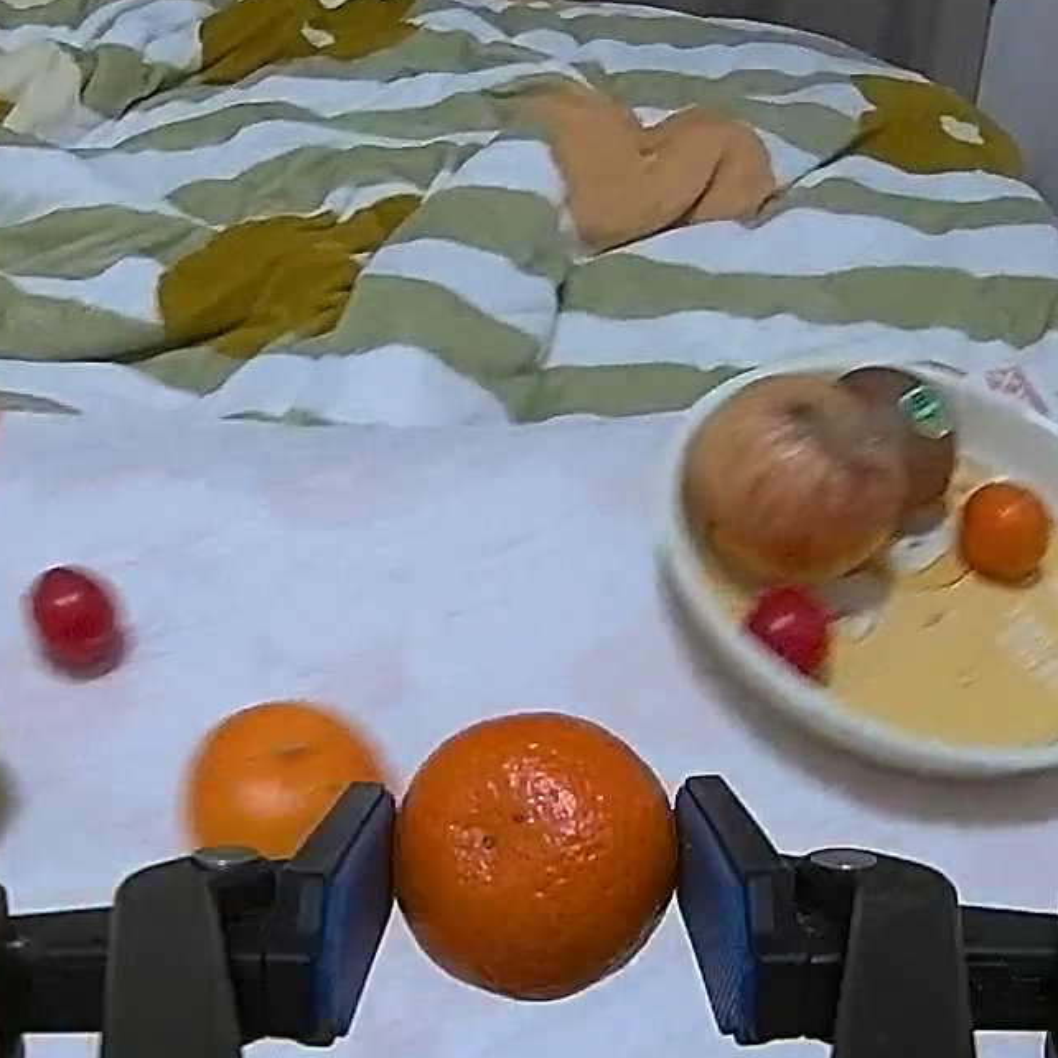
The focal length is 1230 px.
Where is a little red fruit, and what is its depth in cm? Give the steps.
Pixel: (71, 607)
Opposite edges: (76, 567), (76, 673)
Size in pixels = 673 − 567 = 106 px
Real size ≈ 3.3 cm
Distance = focal length × real size / size in pixels = 1230 × 3.3 / 106 = 38.3 cm
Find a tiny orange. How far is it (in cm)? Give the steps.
Pixel: (1006, 524)
Opposite edges: (988, 579), (1017, 483)
Size in pixels = √((1017 − 988)² + (579 − 483)²) = 100 px
Real size ≈ 3.7 cm
Distance = focal length × real size / size in pixels = 1230 × 3.7 / 100 = 45.5 cm
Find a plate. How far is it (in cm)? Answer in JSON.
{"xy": [1006, 435], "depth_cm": 47.8}
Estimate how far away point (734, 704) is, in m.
0.394
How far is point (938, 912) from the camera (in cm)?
9.7
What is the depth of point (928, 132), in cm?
113.9
